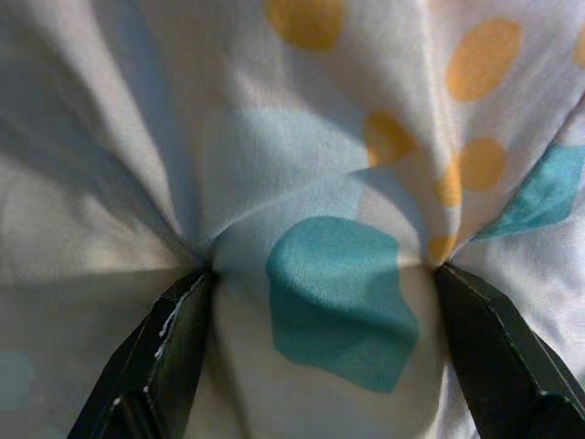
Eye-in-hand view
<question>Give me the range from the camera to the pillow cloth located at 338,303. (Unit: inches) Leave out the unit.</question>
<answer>3.4</answer>
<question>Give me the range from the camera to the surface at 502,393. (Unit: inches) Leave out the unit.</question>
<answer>2.9</answer>
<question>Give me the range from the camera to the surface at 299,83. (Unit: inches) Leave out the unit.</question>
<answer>2.7</answer>
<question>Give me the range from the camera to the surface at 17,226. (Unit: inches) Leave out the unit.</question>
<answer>3.6</answer>
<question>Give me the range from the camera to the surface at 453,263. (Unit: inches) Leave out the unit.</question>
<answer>4.0</answer>
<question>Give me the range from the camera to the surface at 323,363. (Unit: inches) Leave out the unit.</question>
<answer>3.6</answer>
